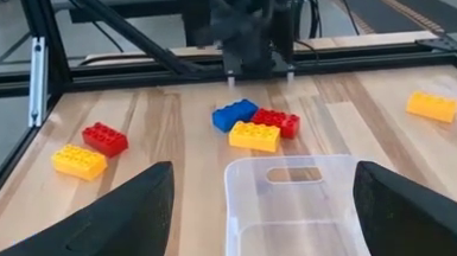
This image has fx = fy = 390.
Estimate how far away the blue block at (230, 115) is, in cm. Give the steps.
True size ~ 7.0 cm
Endpoints: (214, 124), (254, 104)
Size in pixels = sqrt((254 - 214)**2 + (124 - 104)**2) = 45 px
Distance = focal length * true size / size in pixels = 390 * 7.0 / 45 = 60.7 cm
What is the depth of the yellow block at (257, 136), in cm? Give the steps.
True size ~ 6.6 cm
Endpoints: (229, 132), (277, 140)
Size in pixels = sqrt((277 - 229)**2 + (140 - 132)**2) = 49 px
Distance = focal length * true size / size in pixels = 390 * 6.6 / 49 = 52.5 cm
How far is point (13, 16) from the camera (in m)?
4.067
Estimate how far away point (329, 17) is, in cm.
369.7
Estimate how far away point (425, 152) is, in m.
0.499
